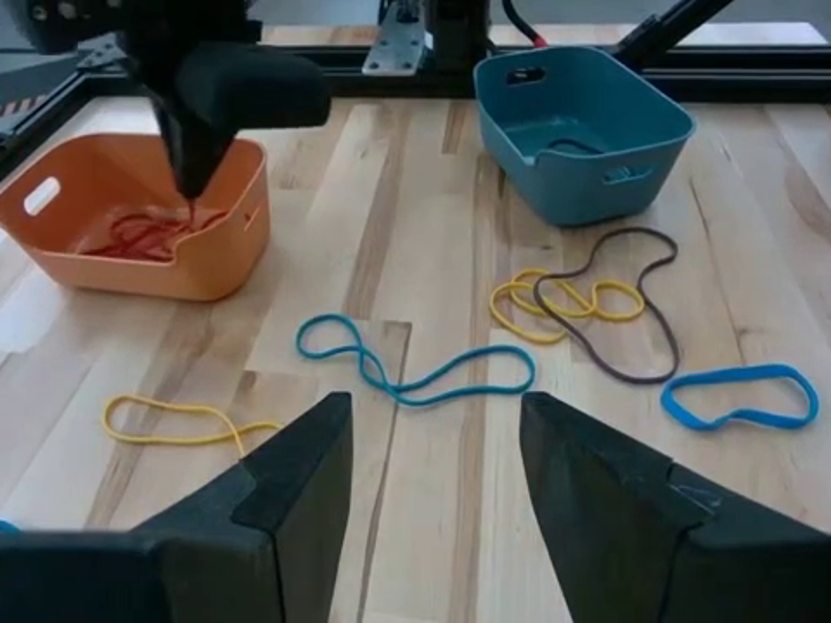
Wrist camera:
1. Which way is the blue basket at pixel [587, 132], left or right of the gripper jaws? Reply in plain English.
The side of the gripper that the blue basket at pixel [587, 132] is on is the right.
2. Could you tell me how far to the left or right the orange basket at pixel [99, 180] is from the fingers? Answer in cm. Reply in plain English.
Measured sideways from the fingers, the position of the orange basket at pixel [99, 180] is 21.5 cm left.
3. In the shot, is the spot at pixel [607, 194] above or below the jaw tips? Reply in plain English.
The spot at pixel [607, 194] appears above the jaw tips in the shot.
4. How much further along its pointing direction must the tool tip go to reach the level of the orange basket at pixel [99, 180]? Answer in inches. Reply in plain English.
In the pointing direction, the distance still to close between the jaws and the orange basket at pixel [99, 180] is 12.0 in.
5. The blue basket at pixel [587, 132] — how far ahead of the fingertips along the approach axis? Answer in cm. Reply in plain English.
For the fingertips to be even with the blue basket at pixel [587, 132], the arm must advance 37.0 cm.
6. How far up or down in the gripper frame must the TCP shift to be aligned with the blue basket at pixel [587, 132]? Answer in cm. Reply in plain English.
The up/down offset of the blue basket at pixel [587, 132] from the tool axis, in the gripper frame, is 4.2 cm up.
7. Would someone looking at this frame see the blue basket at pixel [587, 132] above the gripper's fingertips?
Yes.
